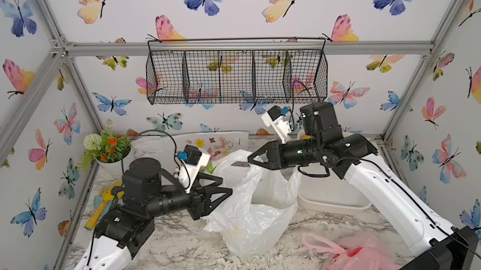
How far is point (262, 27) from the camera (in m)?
0.906
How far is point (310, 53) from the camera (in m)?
0.949
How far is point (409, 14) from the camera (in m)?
0.891
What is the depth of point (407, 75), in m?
1.037
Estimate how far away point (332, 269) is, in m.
0.776
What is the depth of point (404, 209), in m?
0.484
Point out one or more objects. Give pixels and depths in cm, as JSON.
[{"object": "black wire basket", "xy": [187, 70], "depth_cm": 99.8}, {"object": "potted flower plant", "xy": [110, 150], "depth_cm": 99.1}]
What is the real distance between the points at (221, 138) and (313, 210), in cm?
43.8
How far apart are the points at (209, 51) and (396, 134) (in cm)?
82.3
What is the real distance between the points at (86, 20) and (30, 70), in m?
0.223
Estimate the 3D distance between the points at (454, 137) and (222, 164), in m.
0.722
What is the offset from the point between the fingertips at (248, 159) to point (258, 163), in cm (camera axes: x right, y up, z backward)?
2.4, -1.0, 2.8
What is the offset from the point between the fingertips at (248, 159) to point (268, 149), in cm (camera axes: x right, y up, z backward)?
4.4, 2.2, 4.8
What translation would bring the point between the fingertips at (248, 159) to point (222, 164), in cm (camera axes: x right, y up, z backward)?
-6.5, -1.4, -2.7
